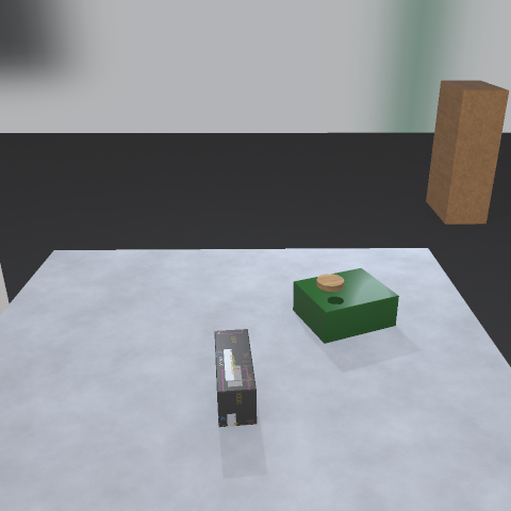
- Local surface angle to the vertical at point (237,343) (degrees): 90
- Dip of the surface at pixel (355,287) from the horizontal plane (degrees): 0
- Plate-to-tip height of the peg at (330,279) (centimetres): 0.7
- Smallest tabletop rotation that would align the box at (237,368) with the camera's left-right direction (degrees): 85
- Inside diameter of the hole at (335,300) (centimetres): 1.9
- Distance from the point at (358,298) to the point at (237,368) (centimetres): 18.6
